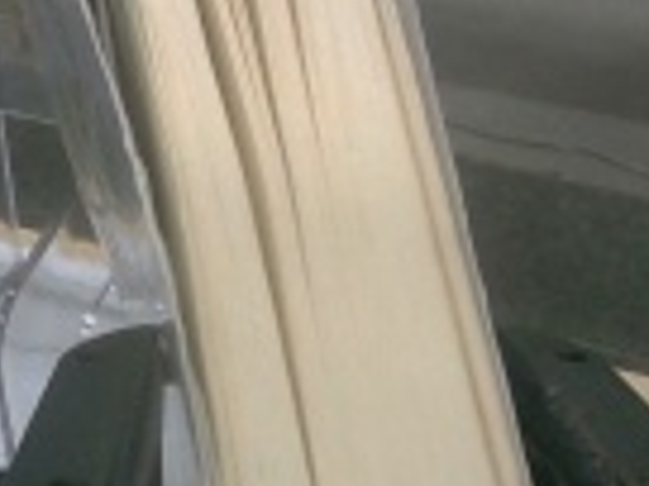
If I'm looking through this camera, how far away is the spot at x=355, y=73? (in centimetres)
About 9.8 centimetres

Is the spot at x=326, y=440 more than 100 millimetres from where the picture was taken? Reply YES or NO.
NO

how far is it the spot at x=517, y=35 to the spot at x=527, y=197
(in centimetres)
About 50.2 centimetres

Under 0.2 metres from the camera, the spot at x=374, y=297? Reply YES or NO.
YES

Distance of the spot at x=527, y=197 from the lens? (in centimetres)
About 163.7 centimetres

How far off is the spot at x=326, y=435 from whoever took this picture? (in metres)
About 0.078 metres

